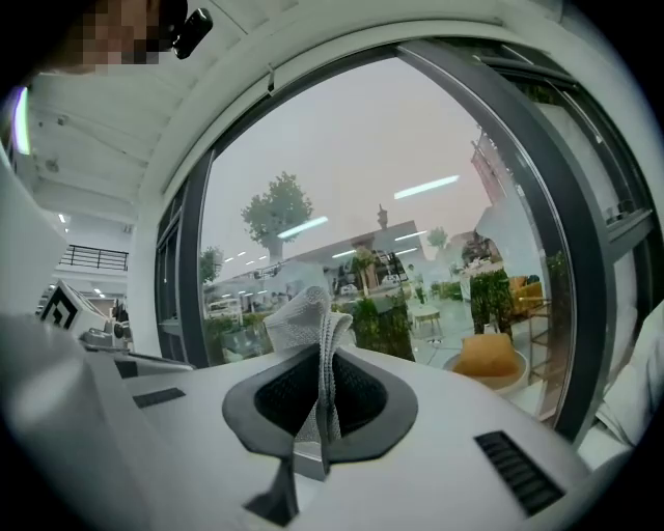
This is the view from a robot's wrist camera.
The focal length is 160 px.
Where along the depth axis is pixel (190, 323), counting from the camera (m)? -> roughly 0.693 metres
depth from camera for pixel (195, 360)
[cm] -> roughly 65.1 centimetres
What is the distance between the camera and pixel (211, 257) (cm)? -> roughly 86.3 centimetres
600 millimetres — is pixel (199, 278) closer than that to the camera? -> nope
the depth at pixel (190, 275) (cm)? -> roughly 76.3 centimetres
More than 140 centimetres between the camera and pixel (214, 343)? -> nope
